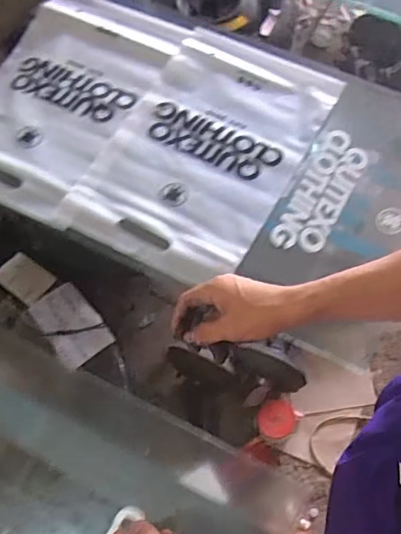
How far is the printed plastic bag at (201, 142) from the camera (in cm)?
72.3
